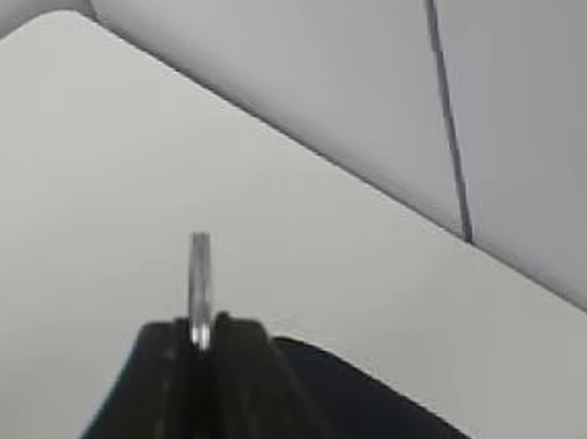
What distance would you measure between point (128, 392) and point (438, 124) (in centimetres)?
37.7

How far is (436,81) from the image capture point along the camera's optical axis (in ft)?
1.446

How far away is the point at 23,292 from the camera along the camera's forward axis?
0.556m

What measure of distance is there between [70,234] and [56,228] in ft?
0.044

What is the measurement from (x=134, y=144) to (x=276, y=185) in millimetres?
113

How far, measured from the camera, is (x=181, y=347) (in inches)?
4.22

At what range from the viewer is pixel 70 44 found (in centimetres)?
73.1

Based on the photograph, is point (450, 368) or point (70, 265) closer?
point (450, 368)

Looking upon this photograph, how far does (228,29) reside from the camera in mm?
592

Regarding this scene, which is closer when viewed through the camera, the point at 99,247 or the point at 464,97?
the point at 464,97

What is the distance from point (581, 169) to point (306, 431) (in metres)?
0.327

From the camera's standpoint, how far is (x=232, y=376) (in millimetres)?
101

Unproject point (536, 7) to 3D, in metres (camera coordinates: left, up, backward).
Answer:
(-0.085, 0.075, -0.359)

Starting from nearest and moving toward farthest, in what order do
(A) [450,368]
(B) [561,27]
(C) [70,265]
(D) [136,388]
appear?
(D) [136,388], (B) [561,27], (A) [450,368], (C) [70,265]

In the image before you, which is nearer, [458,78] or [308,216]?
[458,78]

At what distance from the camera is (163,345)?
108 millimetres

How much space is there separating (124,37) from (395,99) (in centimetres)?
35.0

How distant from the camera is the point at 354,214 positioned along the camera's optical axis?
53.2 cm

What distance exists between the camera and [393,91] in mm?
476

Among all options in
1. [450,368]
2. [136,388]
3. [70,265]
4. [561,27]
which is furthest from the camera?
[70,265]

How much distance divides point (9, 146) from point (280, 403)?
23.57 inches

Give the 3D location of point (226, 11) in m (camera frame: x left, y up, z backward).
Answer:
(0.038, 0.120, -0.576)

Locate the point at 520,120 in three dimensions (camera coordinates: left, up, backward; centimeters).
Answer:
(-9.0, 4.0, -40.9)
